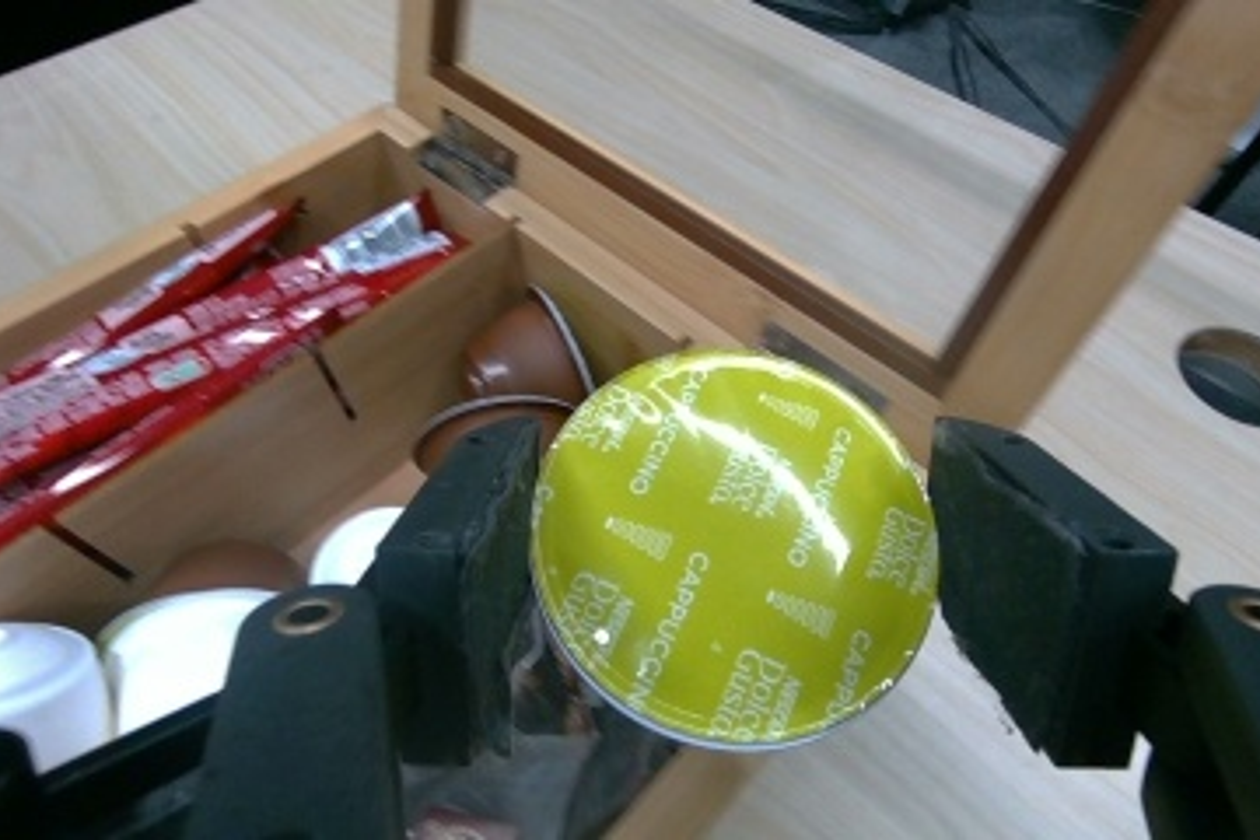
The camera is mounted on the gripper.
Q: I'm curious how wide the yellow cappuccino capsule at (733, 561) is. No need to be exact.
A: 4 centimeters
